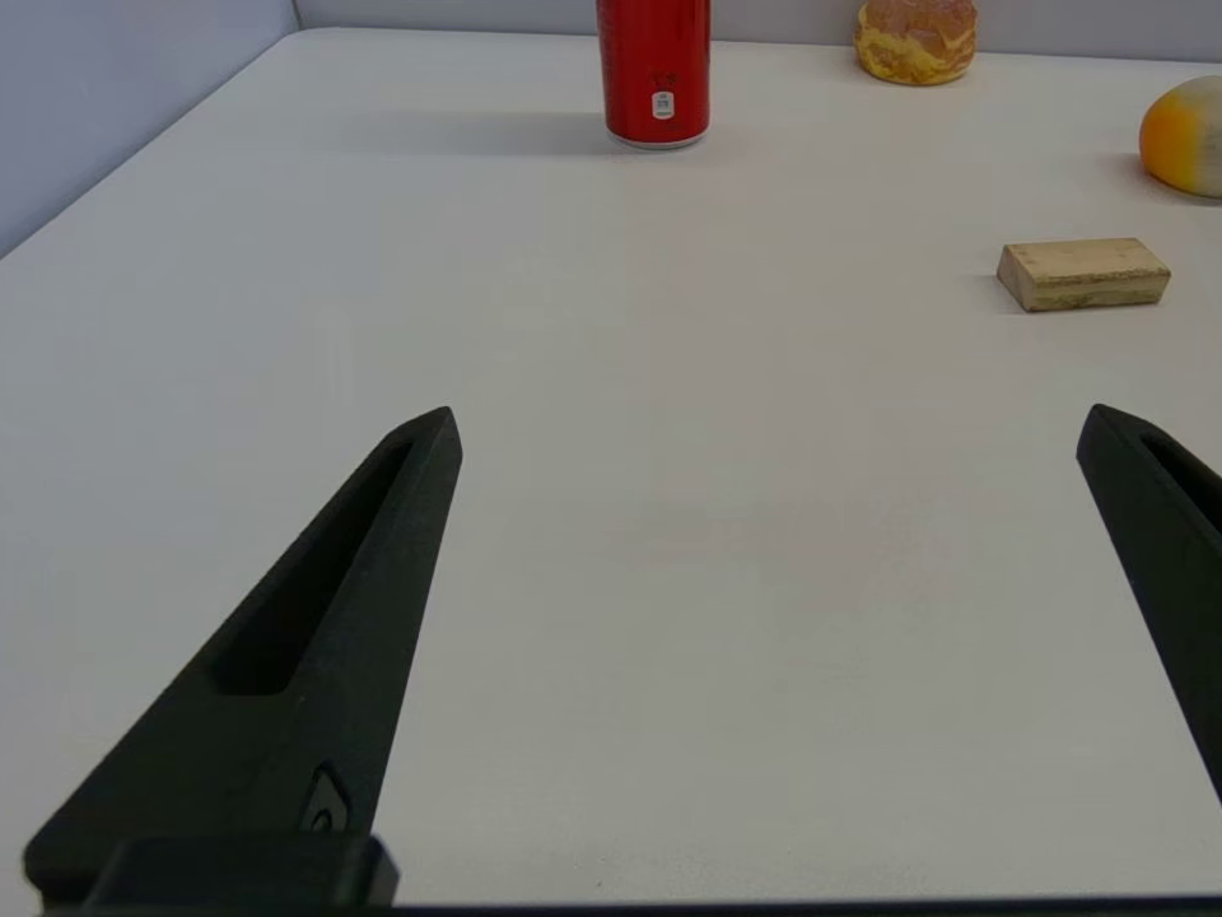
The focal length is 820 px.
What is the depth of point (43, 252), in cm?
35.3
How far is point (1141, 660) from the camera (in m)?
0.213
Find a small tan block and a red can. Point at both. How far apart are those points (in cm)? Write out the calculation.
Small tan block: pixel (1083, 274), depth ≈ 33.1 cm
Red can: pixel (653, 69), depth ≈ 41.0 cm
Difference across the image ≈ 21.8 cm
Depth difference = 41.0 − 33.1 = 7.9 cm
Distance = √(difference across the image² + depth difference²) = √(21.8² + 7.9²) = 23.2 cm
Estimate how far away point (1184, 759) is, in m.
0.193
